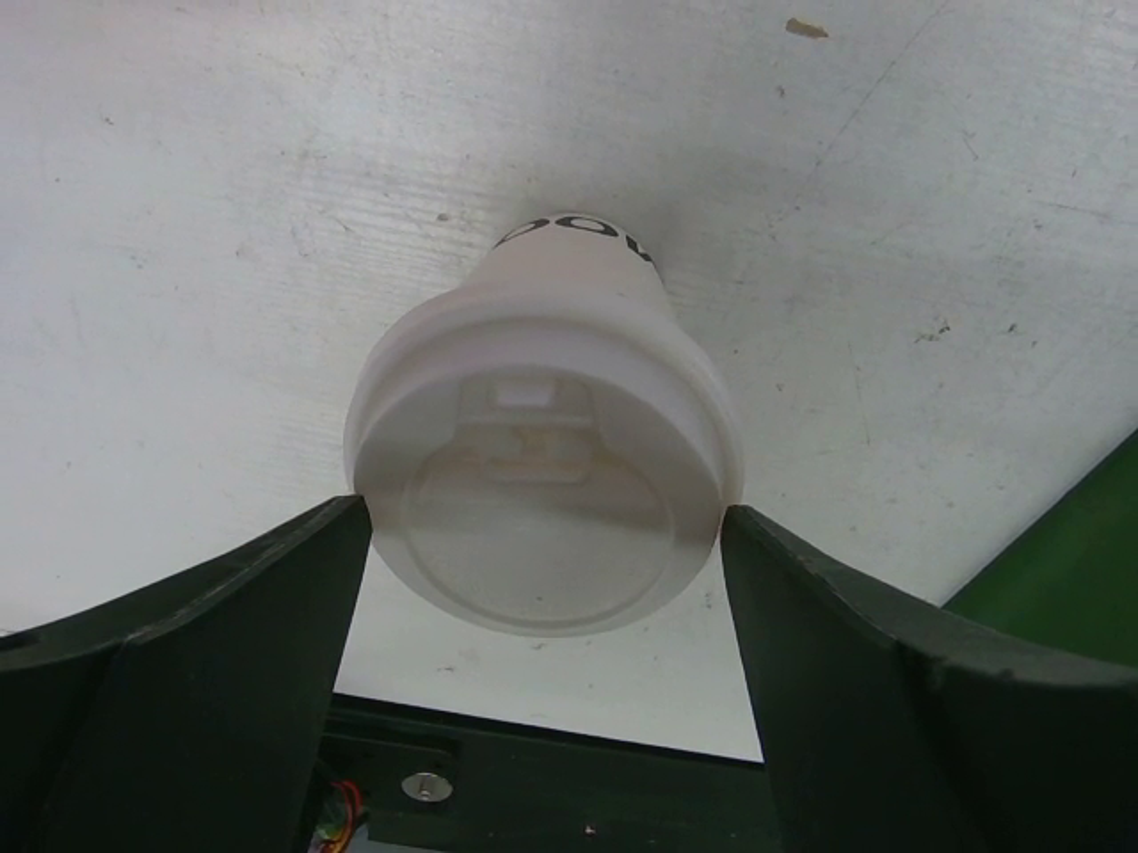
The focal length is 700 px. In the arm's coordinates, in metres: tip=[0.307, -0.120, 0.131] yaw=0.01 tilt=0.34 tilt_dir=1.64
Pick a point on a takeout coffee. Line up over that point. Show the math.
Takeout coffee: at (543, 478)
Where the gripper would land: (541, 514)
Gap right in the image ≈ 0.000 m
Gap up in the image ≈ 0.010 m
Image right, in the arm's axes = (cos(yaw), sin(yaw)) = (cos(0.01), sin(0.01)) = (1.000, 0.010)
Image up, in the arm's axes = (-sin(yaw), cos(yaw)) = (-0.010, 1.000)
Move = gap right · image right + gap up · image up = 0.000 · (1.000, 0.010) + 0.010 · (-0.010, 1.000) = (0.000, 0.010) m
Goal = tip + move = (0.307, -0.120) + (0.000, 0.010) = (0.307, -0.110) m
Length of the move = √(0.000² + 0.010²) = 0.010 m
Lined up before moving (within 0.02 m)? 0.010 < 0.02, so yes
